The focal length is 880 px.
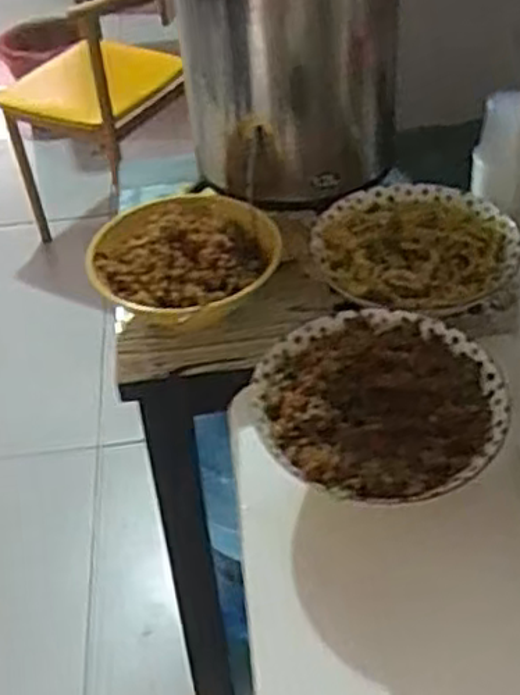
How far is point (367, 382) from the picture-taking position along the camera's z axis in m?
0.688

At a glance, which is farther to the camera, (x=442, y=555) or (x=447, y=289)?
(x=447, y=289)

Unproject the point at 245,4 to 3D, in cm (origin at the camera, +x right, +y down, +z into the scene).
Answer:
(-1.4, -32.2, 80.3)

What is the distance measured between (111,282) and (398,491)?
1.191 ft

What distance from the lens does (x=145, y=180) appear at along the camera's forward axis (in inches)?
41.14

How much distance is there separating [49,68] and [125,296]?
1.415 metres

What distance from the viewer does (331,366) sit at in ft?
2.241

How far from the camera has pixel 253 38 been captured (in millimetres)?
842

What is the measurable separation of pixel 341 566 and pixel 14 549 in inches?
50.92

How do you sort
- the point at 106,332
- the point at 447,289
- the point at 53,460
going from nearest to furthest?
1. the point at 447,289
2. the point at 53,460
3. the point at 106,332

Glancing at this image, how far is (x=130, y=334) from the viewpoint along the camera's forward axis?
2.822 feet

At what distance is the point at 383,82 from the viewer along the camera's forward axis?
3.063 feet

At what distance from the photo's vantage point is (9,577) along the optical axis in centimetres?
179.2

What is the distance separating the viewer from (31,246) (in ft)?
7.407

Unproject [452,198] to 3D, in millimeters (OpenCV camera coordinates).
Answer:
(196, -152, 886)

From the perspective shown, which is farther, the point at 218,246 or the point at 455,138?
the point at 455,138

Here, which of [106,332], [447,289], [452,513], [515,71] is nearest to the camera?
[452,513]

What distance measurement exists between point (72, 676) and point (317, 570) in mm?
1249

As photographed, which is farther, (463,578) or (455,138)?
(455,138)

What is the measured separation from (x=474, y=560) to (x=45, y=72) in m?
1.782

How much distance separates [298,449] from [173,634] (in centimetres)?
99.6

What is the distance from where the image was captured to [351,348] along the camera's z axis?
697 millimetres

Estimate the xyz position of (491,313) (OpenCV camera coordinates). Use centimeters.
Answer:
(23.0, -3.4, 87.1)
